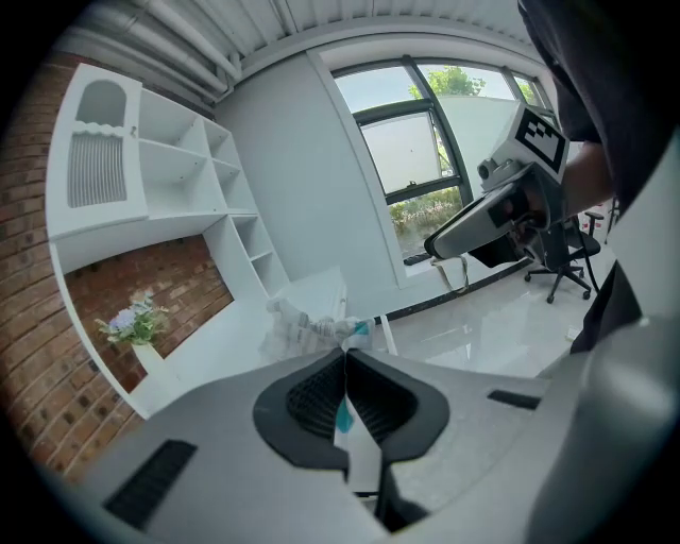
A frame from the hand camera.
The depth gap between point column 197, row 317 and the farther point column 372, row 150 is 27.6 inches.
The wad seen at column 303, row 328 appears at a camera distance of 4.8 inches.
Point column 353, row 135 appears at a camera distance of 41.1 inches.
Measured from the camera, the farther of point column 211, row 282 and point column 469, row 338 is point column 469, row 338.
